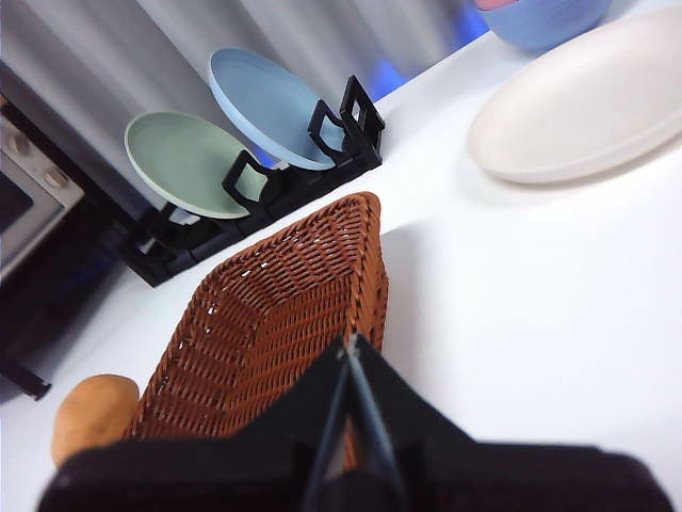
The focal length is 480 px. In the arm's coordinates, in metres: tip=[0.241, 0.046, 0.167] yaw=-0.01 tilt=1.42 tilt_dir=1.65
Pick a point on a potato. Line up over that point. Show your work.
Potato: at (94, 417)
Spot straight below the gripper: below the image
Error right in the image ~ -0.275 m
Error up in the image ~ 0.160 m
Image right, in the arm's axes = (cos(yaw), sin(yaw)) = (cos(-0.01), sin(-0.01)) = (1.000, -0.010)
Image up, in the arm's axes = (-sin(yaw), cos(yaw)) = (0.010, 1.000)
Move = error right * image right + error up * image up = -0.275 * (1.000, -0.010) + 0.160 * (0.010, 1.000) = (-0.273, 0.163) m
New position = tip + move = (0.241, 0.046) + (-0.273, 0.163) = (-0.032, 0.209) m
Length of the move = sqrt((-0.273)**2 + 0.163**2) = 0.318 m
Lined up to begin with (within 0.02 m)? 0.318 >= 0.02, so no
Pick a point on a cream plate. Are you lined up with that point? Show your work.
Cream plate: at (575, 101)
Spot straight below the gripper: below the image
Error right in the image ~ 0.161 m
Error up in the image ~ 0.336 m
Image right, in the arm's axes = (cos(yaw), sin(yaw)) = (cos(-0.01), sin(-0.01)) = (1.000, -0.010)
Image up, in the arm's axes = (-sin(yaw), cos(yaw)) = (0.010, 1.000)
Move = error right * image right + error up * image up = 0.161 * (1.000, -0.010) + 0.336 * (0.010, 1.000) = (0.164, 0.334) m
New position = tip + move = (0.241, 0.046) + (0.164, 0.334) = (0.405, 0.380) m
Length of the move = sqrt(0.164**2 + 0.334**2) = 0.372 m
Lined up (within 0.02 m)? 0.372 >= 0.02, so no
